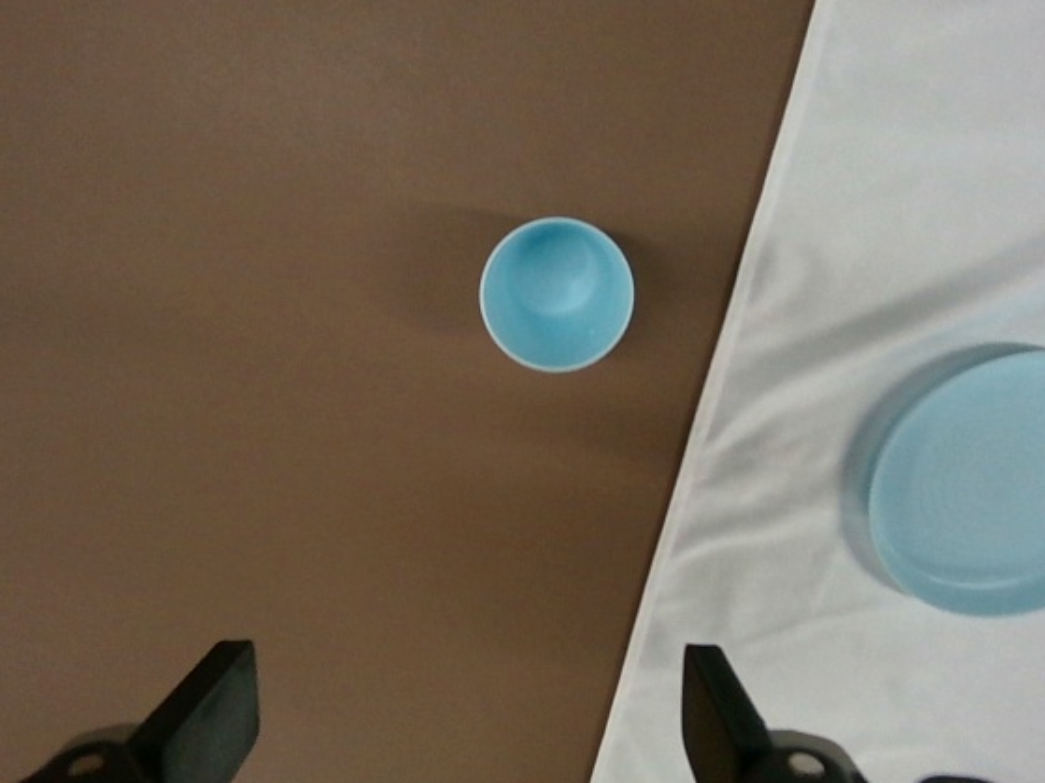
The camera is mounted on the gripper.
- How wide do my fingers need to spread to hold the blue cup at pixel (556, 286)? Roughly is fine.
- 8 cm
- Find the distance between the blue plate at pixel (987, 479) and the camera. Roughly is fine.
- 47 cm
